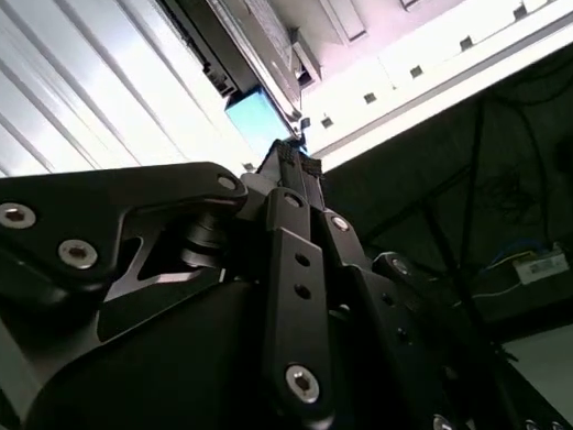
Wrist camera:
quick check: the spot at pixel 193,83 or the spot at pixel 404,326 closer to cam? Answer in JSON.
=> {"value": "spot at pixel 404,326"}
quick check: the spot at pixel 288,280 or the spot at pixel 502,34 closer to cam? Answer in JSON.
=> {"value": "spot at pixel 288,280"}
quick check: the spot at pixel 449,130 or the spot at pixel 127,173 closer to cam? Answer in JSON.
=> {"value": "spot at pixel 127,173"}
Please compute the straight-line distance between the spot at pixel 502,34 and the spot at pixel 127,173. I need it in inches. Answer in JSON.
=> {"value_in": 12.9}
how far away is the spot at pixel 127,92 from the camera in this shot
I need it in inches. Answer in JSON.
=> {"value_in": 13.9}
